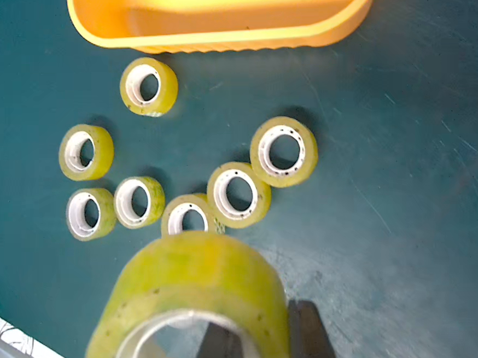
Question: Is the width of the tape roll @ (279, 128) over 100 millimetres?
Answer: no

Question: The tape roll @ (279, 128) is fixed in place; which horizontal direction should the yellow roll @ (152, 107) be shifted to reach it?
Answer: right

